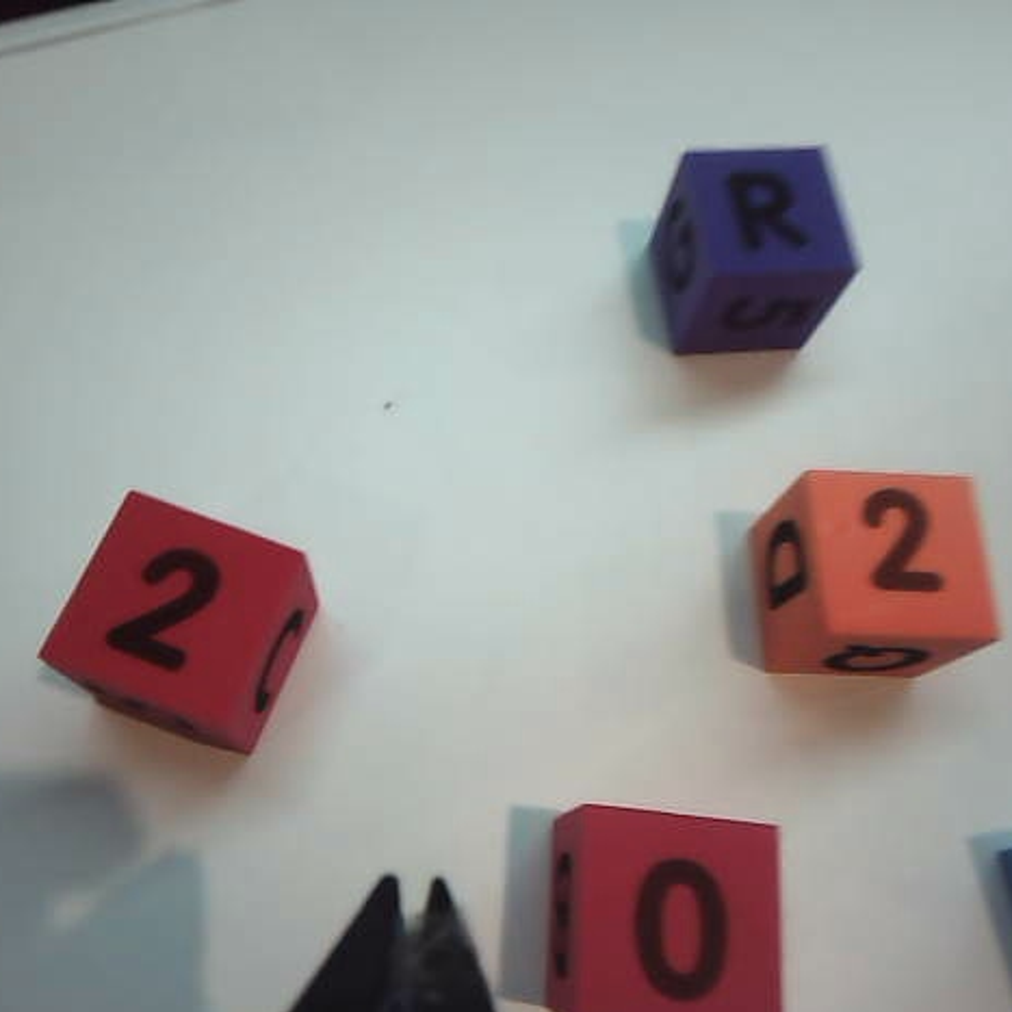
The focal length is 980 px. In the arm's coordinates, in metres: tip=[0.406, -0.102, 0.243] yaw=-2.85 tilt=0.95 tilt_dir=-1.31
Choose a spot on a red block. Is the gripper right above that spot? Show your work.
Red block: pixel (180, 627)
Where the gripper would land: (433, 969)
Error right in the image ≈ -0.068 m
Error up in the image ≈ 0.077 m
Image right, in the arm's axes = (cos(yaw), sin(yaw)) = (cos(-2.85), sin(-2.85)) = (-0.958, -0.287)
Image up, in the arm's axes = (-sin(yaw), cos(yaw)) = (0.287, -0.958)
Move = error right × image right + error up × image up = -0.068 × (-0.958, -0.287) + 0.077 × (0.287, -0.958) = (0.087, -0.054) m
Goal = tip + move = (0.406, -0.102) + (0.087, -0.054) = (0.493, -0.156) m
Length of the move = √(0.087² + (-0.054)²) = 0.102 m
Lined up (within 0.02 m)? 0.102 ≥ 0.02, so no
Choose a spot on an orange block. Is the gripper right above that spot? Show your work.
Orange block: pixel (870, 562)
Where the gripper would land: (433, 969)
Error right in the image ≈ 0.119 m
Error up in the image ≈ 0.106 m
Image right, in the arm's axes = (cos(yaw), sin(yaw)) = (cos(-2.85), sin(-2.85)) = (-0.958, -0.287)
Image up, in the arm's axes = (-sin(yaw), cos(yaw)) = (0.287, -0.958)
Move = error right × image right + error up × image up = 0.119 × (-0.958, -0.287) + 0.106 × (0.287, -0.958) = (-0.084, -0.136) m
Goal = tip + move = (0.406, -0.102) + (-0.084, -0.136) = (0.322, -0.238) m
Length of the move = √((-0.084)² + (-0.136)²) = 0.160 m
Lined up (within 0.02 m)? 0.160 ≥ 0.02, so no
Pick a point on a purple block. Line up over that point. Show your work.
Purple block: pixel (755, 261)
Where the gripper would land: (433, 969)
Error right in the image ≈ 0.094 m
Error up in the image ≈ 0.208 m
Image right, in the arm's axes = (cos(yaw), sin(yaw)) = (cos(-2.85), sin(-2.85)) = (-0.958, -0.287)
Image up, in the arm's axes = (-sin(yaw), cos(yaw)) = (0.287, -0.958)
Move = error right × image right + error up × image up = 0.094 × (-0.958, -0.287) + 0.208 × (0.287, -0.958) = (-0.030, -0.226) m
Goal = tip + move = (0.406, -0.102) + (-0.030, -0.226) = (0.376, -0.328) m
Length of the move = √((-0.030)² + (-0.226)²) = 0.228 m
Already lined up (within 0.02 m)? 0.228 ≥ 0.02, so no
